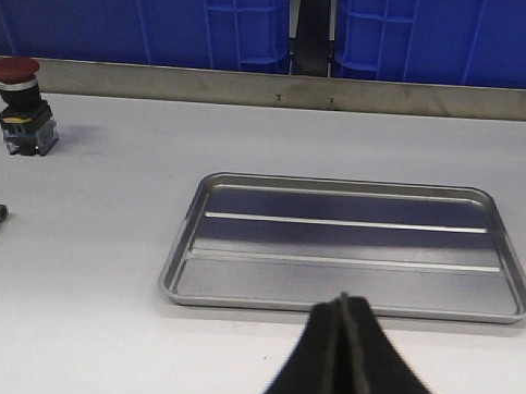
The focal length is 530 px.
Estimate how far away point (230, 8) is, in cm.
52.5
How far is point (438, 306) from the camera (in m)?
0.344
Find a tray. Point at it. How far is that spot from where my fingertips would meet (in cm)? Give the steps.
Where the fingertips would meet: pixel (344, 341), depth: about 11.7 cm
Tray: pixel (265, 242), depth: about 38.5 cm
Ahead = object depth - fingertip depth = 38.5 - 11.7 = 26.8 cm
Right of the fingertips: about -5.0 cm
Down from the fingertips: about 0.2 cm
Total distance = sqrt(ahead^2 + right^2 + down^2) = sqrt(26.8^2 + (-5.0)^2 + 0.2^2) = 27.3 cm
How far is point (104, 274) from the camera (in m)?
0.352
